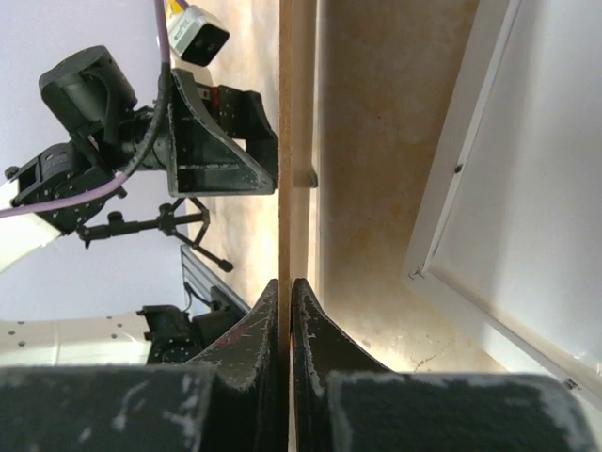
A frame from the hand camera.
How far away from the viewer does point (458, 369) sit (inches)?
11.1
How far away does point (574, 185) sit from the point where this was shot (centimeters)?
20.0
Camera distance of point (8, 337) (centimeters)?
46.3
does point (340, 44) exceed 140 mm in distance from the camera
yep
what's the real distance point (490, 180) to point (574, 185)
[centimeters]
4.5
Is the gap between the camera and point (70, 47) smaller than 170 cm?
yep
